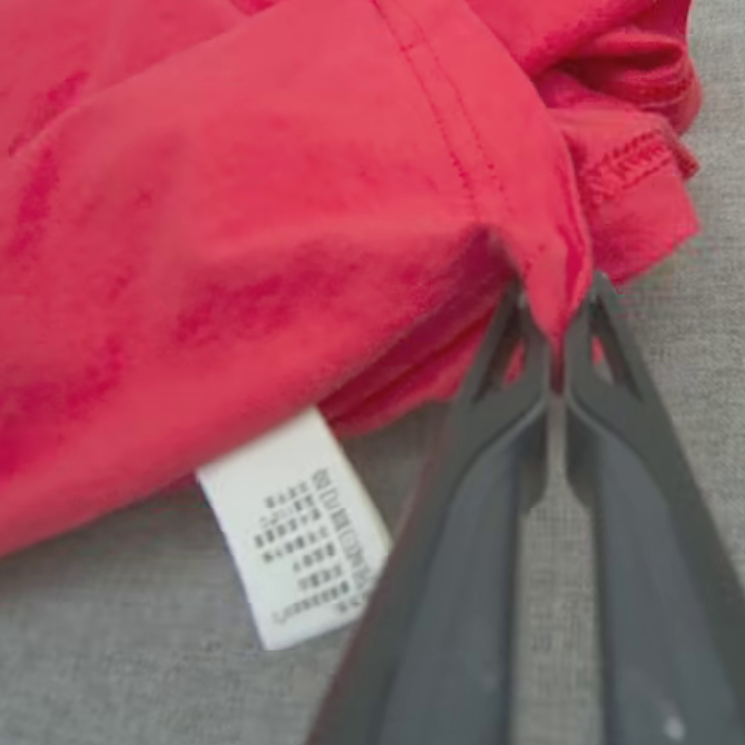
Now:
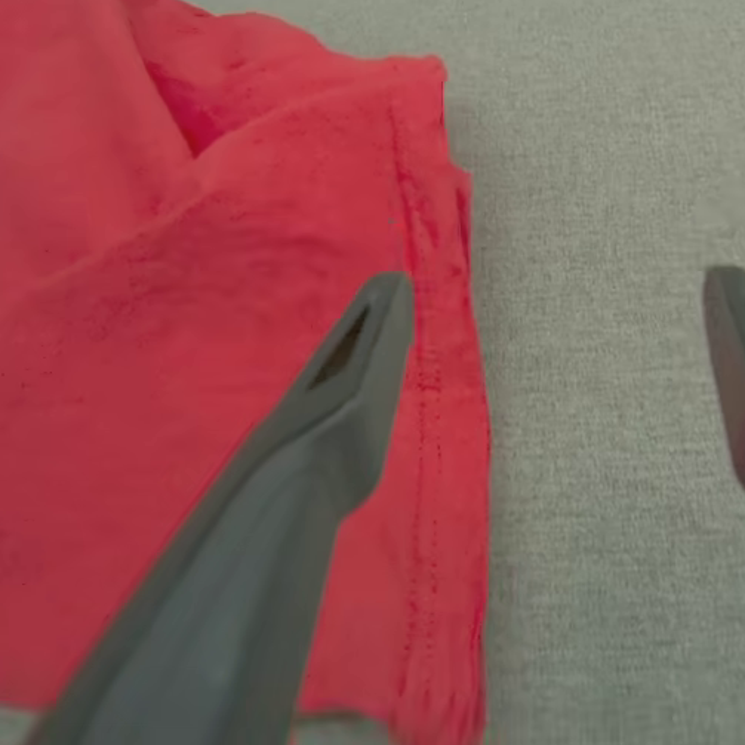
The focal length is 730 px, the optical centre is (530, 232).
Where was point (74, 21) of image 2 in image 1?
out of view
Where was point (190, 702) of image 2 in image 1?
on the gripper
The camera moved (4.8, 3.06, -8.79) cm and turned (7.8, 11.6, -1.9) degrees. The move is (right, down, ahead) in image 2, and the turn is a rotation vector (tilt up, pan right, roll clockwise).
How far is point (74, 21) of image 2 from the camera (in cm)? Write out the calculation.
Match in image 1: out of view, so can't triangulate
Depth by eye: about 29.5 cm
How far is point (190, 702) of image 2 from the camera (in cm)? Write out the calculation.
Match in image 1: it moves with the camera, so can't triangulate
Depth by eye: about 5.5 cm
